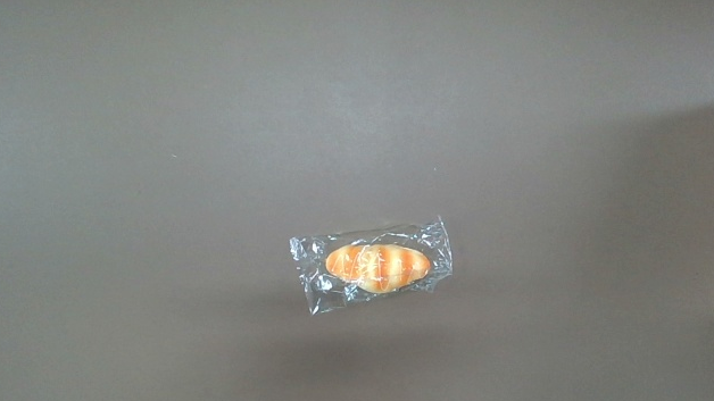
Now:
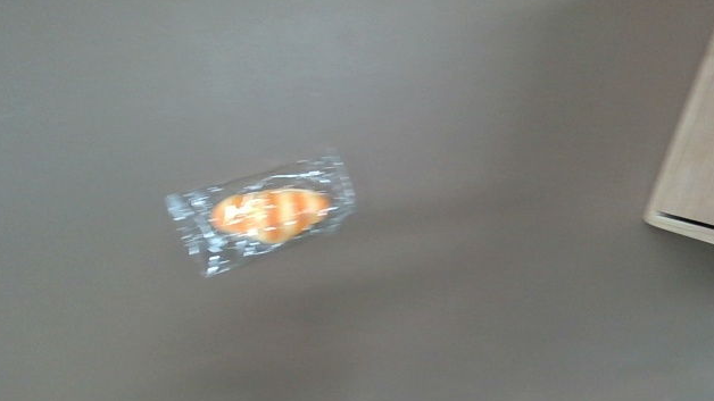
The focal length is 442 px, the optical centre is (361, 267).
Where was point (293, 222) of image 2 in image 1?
[398, 276]
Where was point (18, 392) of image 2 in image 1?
[120, 394]
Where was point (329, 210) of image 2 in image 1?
[429, 270]
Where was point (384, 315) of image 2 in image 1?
[462, 373]
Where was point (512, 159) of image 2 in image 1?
[598, 247]
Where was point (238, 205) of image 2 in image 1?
[351, 254]
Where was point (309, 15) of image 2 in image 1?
[441, 107]
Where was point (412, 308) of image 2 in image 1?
[488, 371]
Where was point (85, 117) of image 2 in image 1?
[241, 164]
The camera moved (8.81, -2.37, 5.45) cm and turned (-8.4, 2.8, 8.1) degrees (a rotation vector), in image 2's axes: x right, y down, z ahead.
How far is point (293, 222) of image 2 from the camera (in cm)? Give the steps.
In image 1: (398, 276)
Lens distortion: small
With the camera's turn undone = (398, 276) rotated by (8.4, -2.8, -8.1) degrees = (373, 207)
Parallax in x = 373 - 293 = 80 px
Pixels from centre = 373 - 361 = 12 px
Depth = (focal length * move right - pixels from centre * move ahead) / parallax = (442 * 8.81 - 12 * 5.45) / 80 = (3894.02 - 65.4) / 80 = 3828.62 / 80 = 47.9 cm
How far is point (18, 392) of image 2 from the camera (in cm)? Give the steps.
In image 1: (120, 394)
Lens distortion: small
With the camera's turn undone = (120, 394) rotated by (8.4, -2.8, -8.1) degrees = (117, 362)
Parallax in x = 117 - 18 = 99 px
Pixels from centre = 117 - 361 = -244 px
Depth = (focal length * move right - pixels from centre * move ahead) / parallax = (442 * 8.81 - (-244) * 5.45) / 99 = (3894.02 - (-1329.8)) / 99 = 5223.82 / 99 = 52.8 cm
